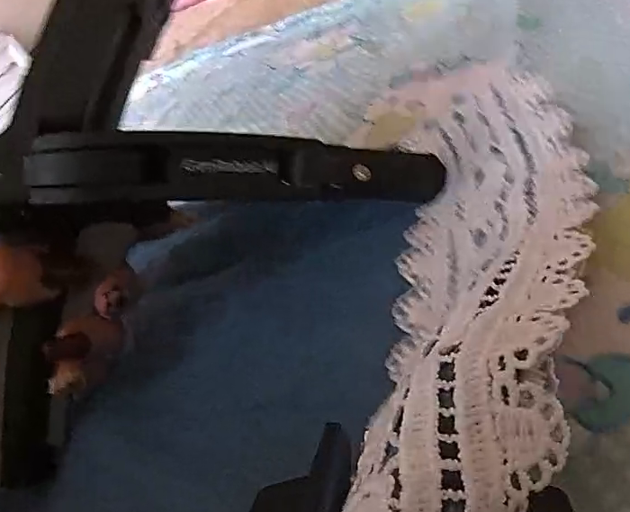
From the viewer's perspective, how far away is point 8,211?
14.5cm

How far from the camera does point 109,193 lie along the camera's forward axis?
0.472 feet

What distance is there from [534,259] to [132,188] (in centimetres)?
10.6

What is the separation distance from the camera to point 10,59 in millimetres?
1746

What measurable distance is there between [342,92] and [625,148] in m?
0.206

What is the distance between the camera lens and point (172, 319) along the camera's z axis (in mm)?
223

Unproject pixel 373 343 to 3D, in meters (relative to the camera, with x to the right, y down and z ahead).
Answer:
(0.017, 0.026, 0.161)

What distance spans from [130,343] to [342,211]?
10.5 centimetres

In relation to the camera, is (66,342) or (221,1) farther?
(221,1)

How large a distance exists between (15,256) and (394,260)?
0.405 ft

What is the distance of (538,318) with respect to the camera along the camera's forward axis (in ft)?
0.358

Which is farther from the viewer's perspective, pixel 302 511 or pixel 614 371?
pixel 614 371

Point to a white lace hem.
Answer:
(497, 204)

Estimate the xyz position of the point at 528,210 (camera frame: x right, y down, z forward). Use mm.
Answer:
(62, -14, 153)

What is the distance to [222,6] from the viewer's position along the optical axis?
100.1 centimetres

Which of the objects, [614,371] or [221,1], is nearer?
[614,371]

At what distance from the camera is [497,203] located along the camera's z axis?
0.541 ft

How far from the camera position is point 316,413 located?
0.152 meters
